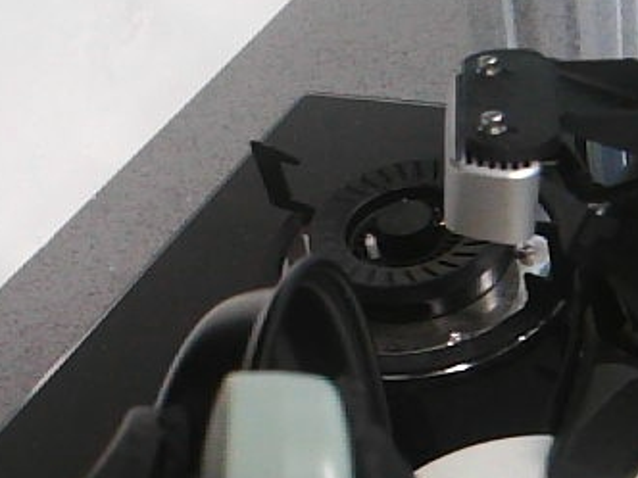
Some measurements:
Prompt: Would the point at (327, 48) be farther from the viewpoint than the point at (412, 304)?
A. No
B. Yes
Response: B

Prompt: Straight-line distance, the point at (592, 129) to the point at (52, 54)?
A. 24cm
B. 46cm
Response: B

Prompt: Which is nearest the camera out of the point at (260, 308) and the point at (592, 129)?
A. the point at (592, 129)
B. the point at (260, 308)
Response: B

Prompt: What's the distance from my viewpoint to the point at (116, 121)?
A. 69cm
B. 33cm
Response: A

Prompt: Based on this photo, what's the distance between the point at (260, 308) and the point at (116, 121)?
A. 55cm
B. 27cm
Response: A

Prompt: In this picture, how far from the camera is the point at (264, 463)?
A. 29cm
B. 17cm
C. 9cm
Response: C

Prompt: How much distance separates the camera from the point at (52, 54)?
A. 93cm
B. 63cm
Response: B

